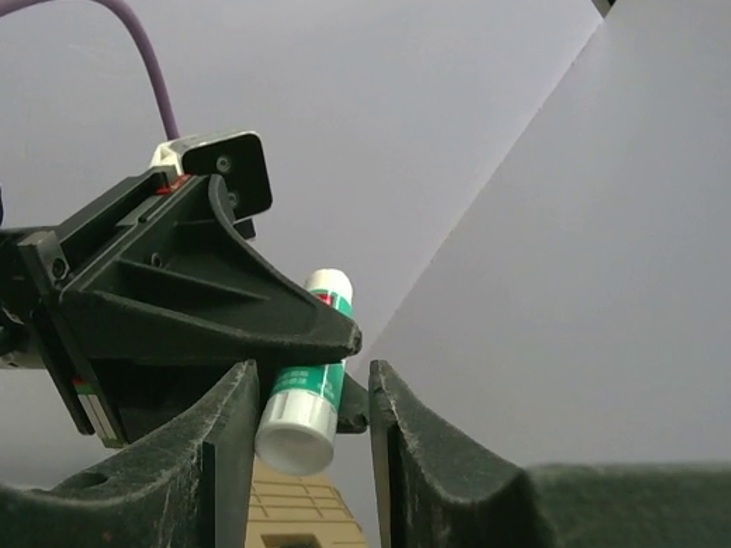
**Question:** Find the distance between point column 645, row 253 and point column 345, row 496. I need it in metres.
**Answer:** My estimate is 0.548 metres.

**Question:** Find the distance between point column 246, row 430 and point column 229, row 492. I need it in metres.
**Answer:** My estimate is 0.019 metres.

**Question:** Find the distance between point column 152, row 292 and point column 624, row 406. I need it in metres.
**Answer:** My estimate is 0.586 metres.

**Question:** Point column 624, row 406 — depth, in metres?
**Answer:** I'd say 0.613 metres.

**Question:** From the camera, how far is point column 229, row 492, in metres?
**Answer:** About 0.098 metres from the camera.

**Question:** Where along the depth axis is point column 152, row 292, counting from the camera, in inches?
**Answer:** I'd say 6.5 inches.

